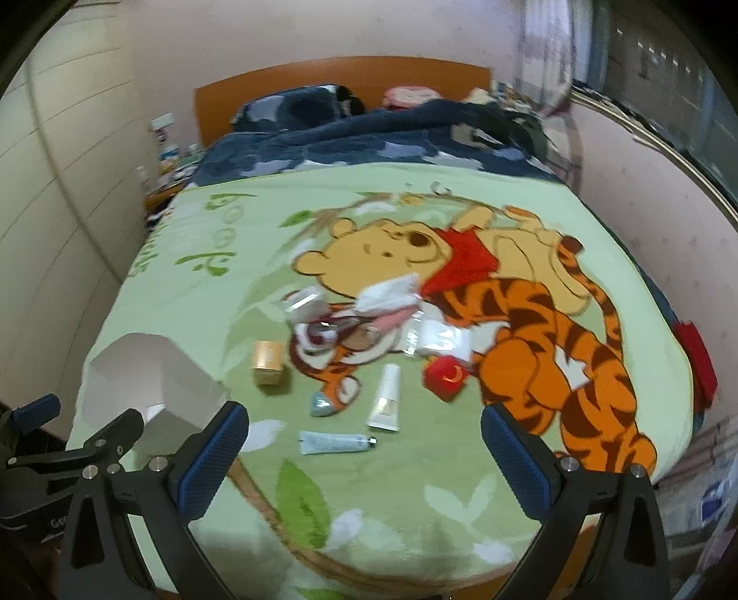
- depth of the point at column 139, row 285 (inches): 24.0
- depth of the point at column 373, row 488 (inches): 13.8
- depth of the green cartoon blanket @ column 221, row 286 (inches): 23.4
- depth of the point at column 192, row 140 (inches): 53.8
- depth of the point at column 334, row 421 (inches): 16.4
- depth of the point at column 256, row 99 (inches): 48.1
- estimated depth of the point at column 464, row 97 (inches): 52.4
